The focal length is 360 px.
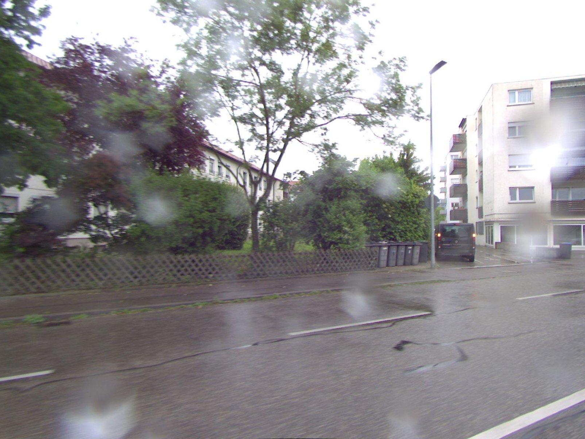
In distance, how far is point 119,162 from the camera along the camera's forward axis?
32.5 ft

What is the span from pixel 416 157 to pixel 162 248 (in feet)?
90.5

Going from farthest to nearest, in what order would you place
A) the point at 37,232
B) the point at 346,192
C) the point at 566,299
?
the point at 346,192, the point at 37,232, the point at 566,299

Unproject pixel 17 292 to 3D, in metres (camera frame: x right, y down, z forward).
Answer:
(-6.25, 1.59, 8.31)

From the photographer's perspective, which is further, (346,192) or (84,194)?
(346,192)

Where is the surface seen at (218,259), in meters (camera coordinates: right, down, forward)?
(-2.17, 1.12, 10.54)

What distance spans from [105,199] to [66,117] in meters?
4.12

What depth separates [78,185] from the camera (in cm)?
916

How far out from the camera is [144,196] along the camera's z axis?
9.77 m

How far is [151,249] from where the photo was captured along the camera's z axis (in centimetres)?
986

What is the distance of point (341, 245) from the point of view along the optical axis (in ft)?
42.5

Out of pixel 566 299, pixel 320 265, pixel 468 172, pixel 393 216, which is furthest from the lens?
pixel 468 172

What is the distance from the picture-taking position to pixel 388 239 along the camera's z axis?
15.3 meters

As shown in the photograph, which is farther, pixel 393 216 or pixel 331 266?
pixel 393 216

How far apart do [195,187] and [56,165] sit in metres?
3.39

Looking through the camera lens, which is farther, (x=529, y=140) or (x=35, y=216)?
(x=529, y=140)

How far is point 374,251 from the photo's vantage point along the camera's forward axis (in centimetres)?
1323

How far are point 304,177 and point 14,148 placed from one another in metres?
9.90

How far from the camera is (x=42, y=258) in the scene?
338 inches

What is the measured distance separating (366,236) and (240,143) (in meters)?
6.41

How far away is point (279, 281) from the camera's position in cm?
1083

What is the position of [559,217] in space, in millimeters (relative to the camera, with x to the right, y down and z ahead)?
(22769, -181, 30114)

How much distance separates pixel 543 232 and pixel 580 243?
3.01 metres
